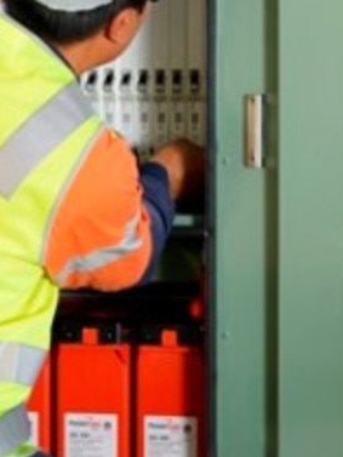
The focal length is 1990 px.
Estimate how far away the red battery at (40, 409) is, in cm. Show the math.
Endpoints: (49, 353), (48, 453)
Real size ≈ 21.6 cm
Size in pixels = √((49 - 48)² + (453 - 353)²) = 100 px
Depth = focal length × real size / size in pixels = 1990 × 21.6 / 100 = 429.8 cm
